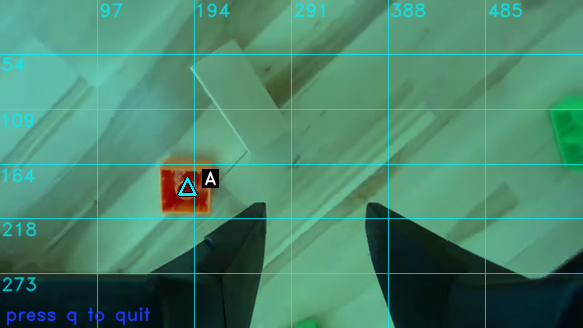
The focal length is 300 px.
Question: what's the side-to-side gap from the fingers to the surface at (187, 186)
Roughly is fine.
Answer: 82 mm left.

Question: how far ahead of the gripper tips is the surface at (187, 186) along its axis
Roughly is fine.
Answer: 85 mm.

